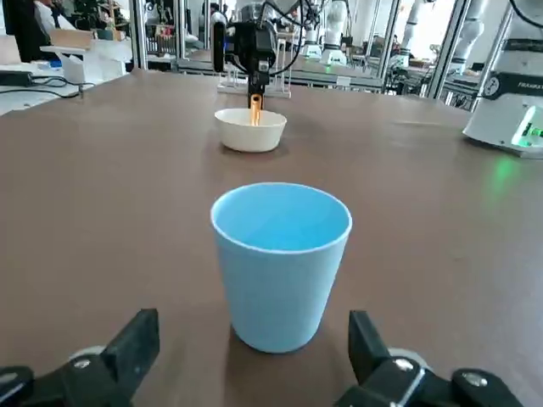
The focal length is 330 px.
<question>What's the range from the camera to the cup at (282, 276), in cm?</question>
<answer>Somewhere near 15.6 cm.</answer>
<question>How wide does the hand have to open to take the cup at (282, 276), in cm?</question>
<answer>Best guess: 6.6 cm.</answer>
